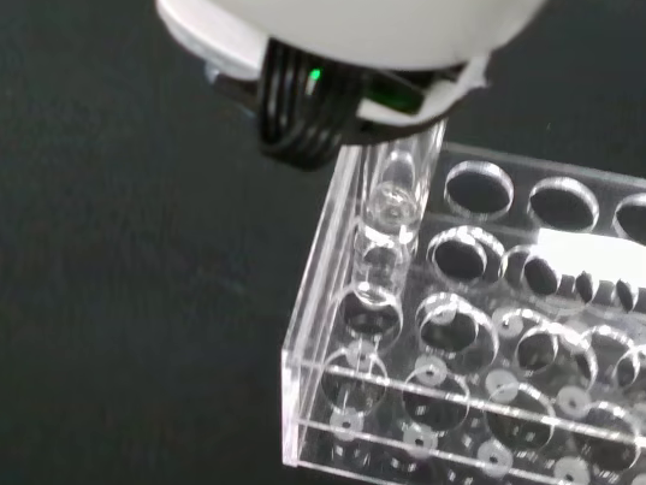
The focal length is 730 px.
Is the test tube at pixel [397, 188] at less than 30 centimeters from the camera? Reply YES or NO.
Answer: YES
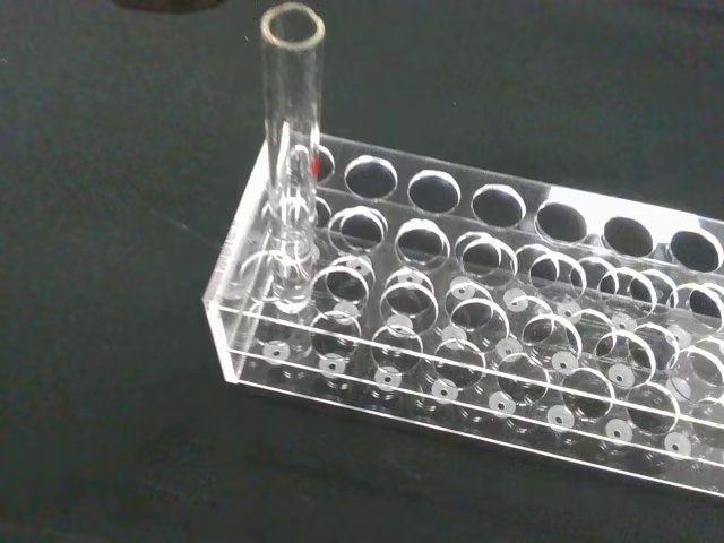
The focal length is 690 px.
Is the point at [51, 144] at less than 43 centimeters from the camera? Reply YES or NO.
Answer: YES
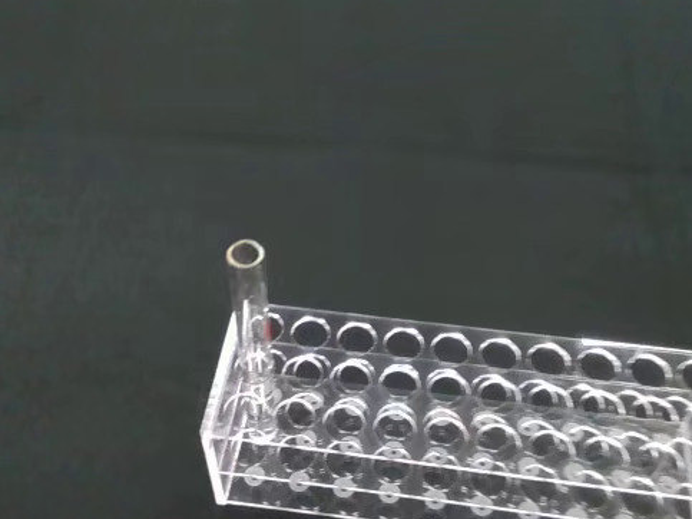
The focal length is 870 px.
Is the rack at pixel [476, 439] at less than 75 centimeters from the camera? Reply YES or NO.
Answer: YES
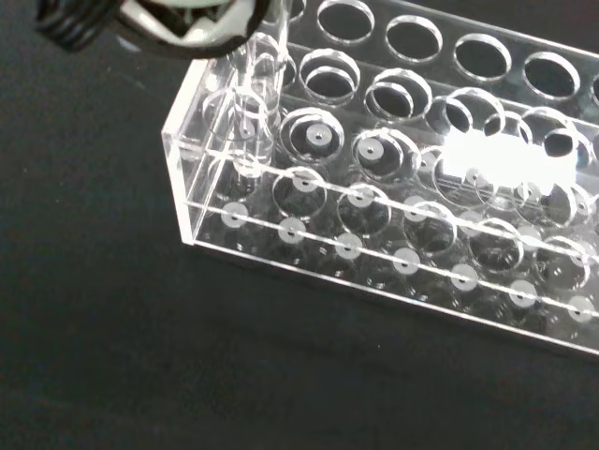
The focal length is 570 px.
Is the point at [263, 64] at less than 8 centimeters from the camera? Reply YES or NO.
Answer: NO
